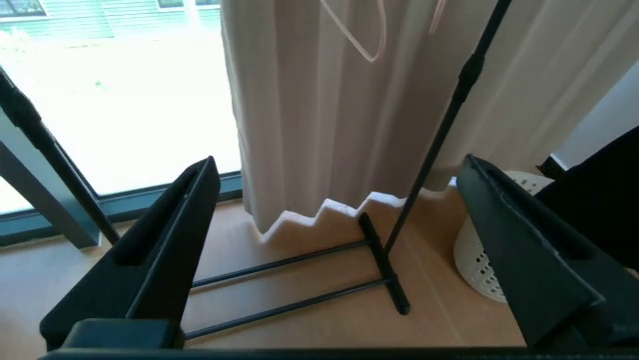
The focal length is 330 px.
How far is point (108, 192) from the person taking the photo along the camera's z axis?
1.288 metres

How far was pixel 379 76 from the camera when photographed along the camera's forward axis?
0.902 metres

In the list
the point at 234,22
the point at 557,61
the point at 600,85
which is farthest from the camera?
the point at 600,85

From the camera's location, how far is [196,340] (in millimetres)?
1052

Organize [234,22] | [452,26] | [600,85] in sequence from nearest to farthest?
1. [234,22]
2. [452,26]
3. [600,85]

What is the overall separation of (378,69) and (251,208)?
2.071 ft

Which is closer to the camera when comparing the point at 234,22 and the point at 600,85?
the point at 234,22

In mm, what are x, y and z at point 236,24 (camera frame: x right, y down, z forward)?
(-166, -321, 685)

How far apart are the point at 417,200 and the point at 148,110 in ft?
3.712

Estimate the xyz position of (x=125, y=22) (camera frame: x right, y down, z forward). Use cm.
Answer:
(-49.8, -40.7, 85.5)

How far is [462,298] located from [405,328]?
0.258 meters

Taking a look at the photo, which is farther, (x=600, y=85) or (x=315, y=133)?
(x=600, y=85)

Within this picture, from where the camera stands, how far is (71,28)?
32.85 inches

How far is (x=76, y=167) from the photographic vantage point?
45.33 inches

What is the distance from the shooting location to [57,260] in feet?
3.890

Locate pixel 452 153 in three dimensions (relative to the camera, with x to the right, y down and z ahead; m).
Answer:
(0.542, -0.099, 1.294)

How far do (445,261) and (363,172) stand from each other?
19.65 inches

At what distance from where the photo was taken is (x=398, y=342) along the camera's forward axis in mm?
1092

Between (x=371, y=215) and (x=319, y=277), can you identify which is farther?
(x=371, y=215)

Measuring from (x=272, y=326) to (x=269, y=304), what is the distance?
74 mm

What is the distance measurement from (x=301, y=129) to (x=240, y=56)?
0.968 ft

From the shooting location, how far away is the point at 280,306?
1.143 metres

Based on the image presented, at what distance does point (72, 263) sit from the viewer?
1.184 m
